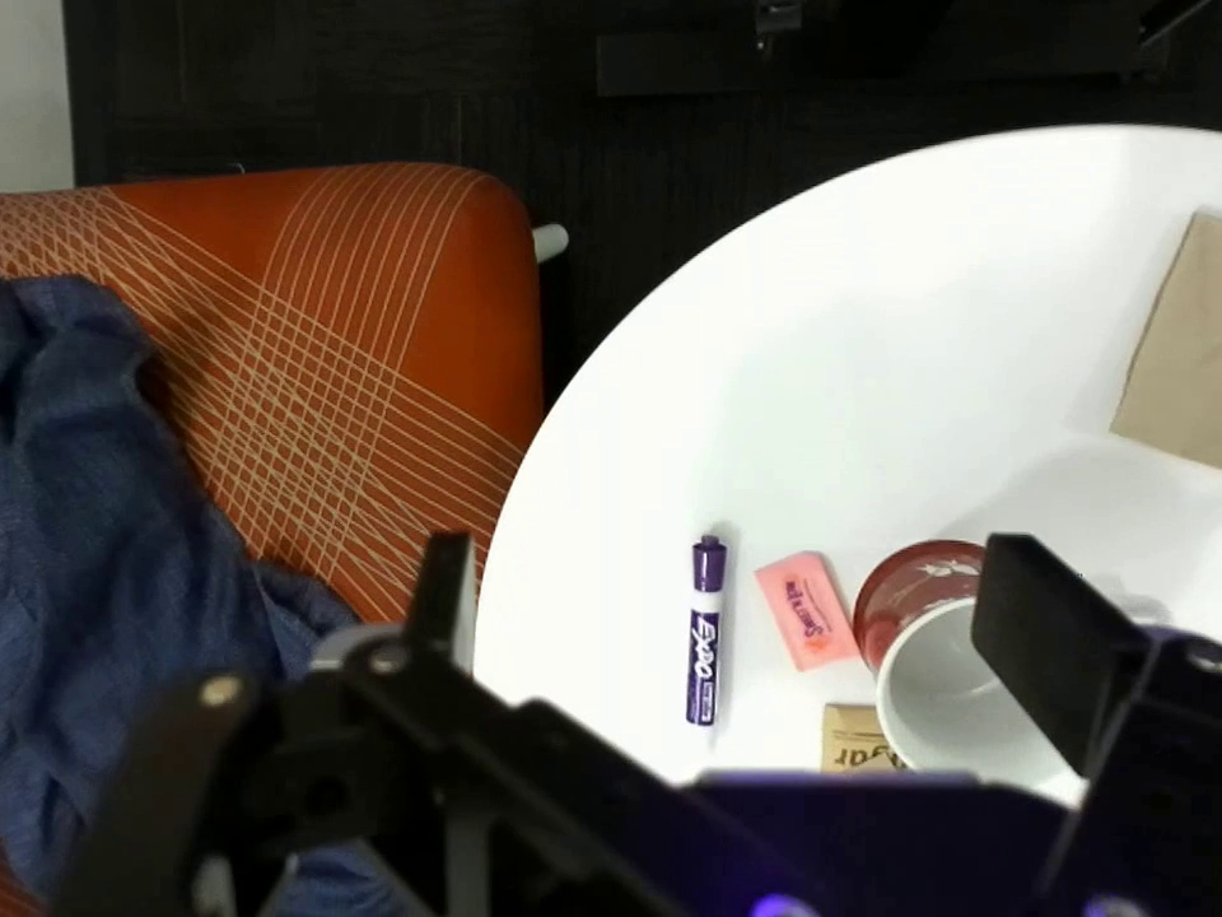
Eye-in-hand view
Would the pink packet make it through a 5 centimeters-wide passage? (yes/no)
yes
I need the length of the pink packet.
Probably 6.3 centimeters.
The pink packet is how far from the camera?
Roughly 50.1 centimeters from the viewpoint.
